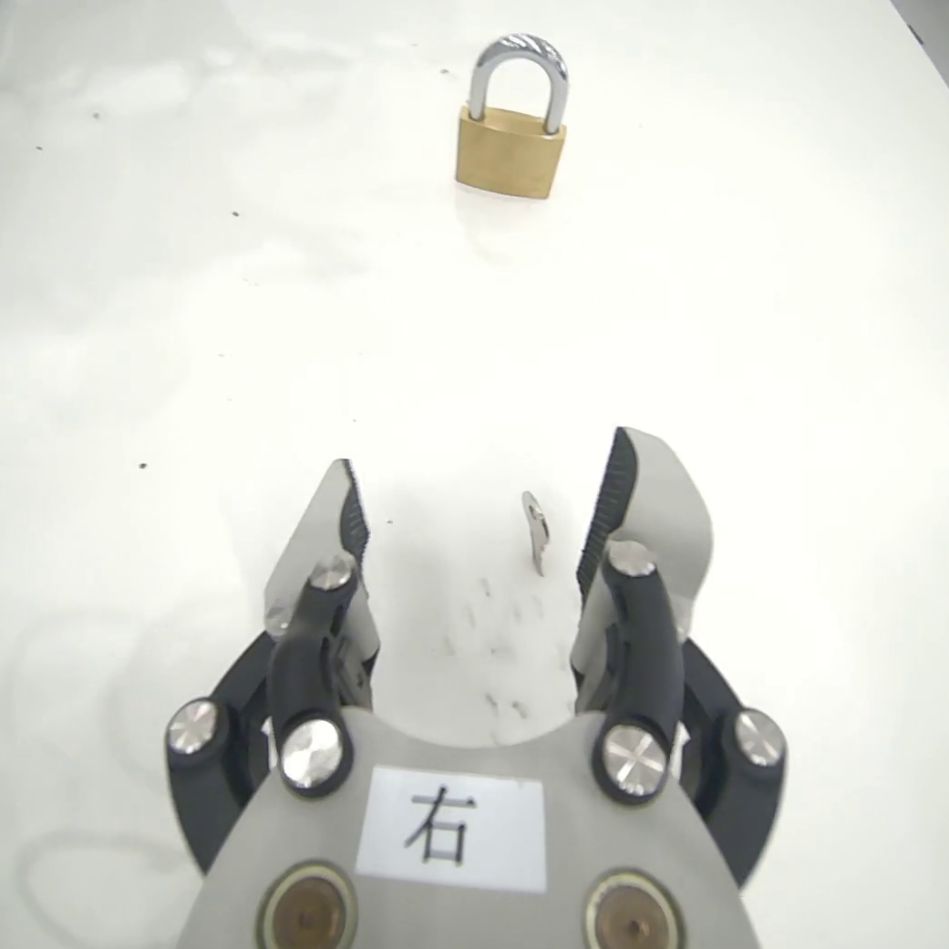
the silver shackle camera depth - 0.15 m.
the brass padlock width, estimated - 0.04 m.
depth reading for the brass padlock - 0.18 m.
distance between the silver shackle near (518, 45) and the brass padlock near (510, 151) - 0.04 m.
